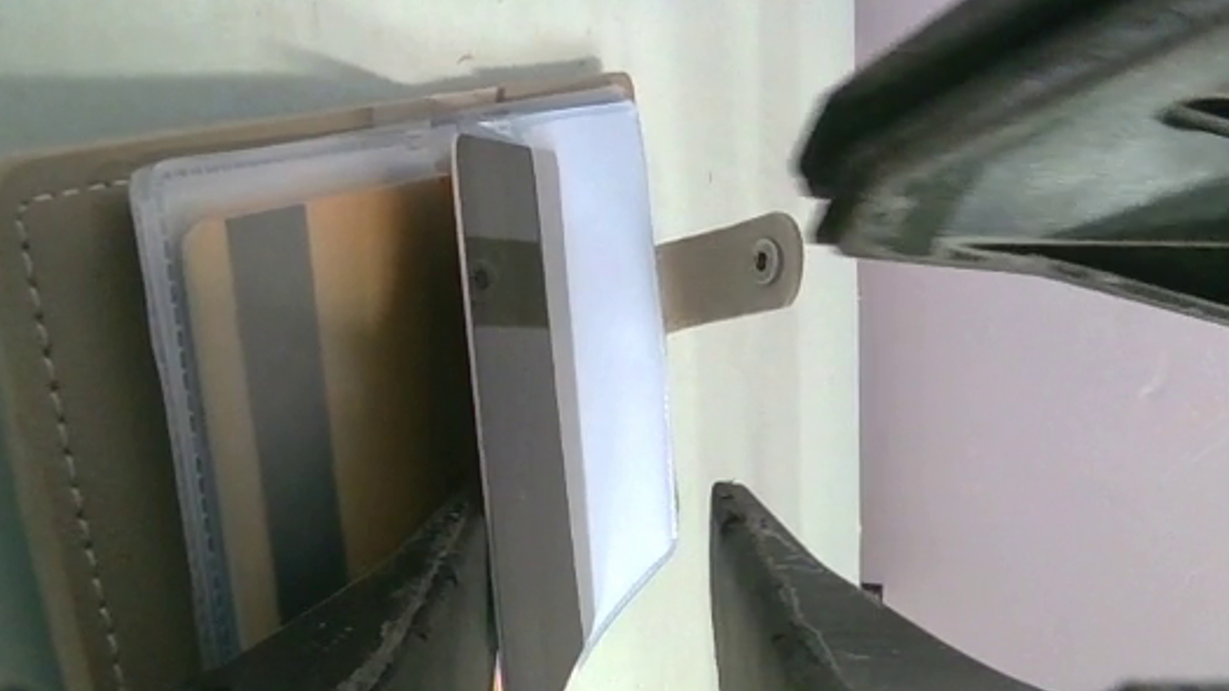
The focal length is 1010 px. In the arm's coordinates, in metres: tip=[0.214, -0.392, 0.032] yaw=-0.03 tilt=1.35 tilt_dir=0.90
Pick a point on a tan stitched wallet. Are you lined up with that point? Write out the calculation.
Tan stitched wallet: pixel (47, 221)
Spot straight below the gripper: (559, 505)
Error right in the image ≈ -0.077 m
Error up in the image ≈ 0.032 m
Image right, in the arm's axes = (cos(yaw), sin(yaw)) = (cos(-0.03), sin(-0.03)) = (1.000, -0.030)
Image up, in the arm's axes = (-sin(yaw), cos(yaw)) = (0.030, 1.000)
Move = error right × image right + error up × image up = -0.077 × (1.000, -0.030) + 0.032 × (0.030, 1.000) = (-0.076, 0.034) m
New position = tip + move = (0.214, -0.392) + (-0.076, 0.034) = (0.138, -0.358) m
Distance to move = √((-0.076)² + 0.034²) = 0.083 m
Lined up (within 0.02 m)? 0.083 ≥ 0.02, so no
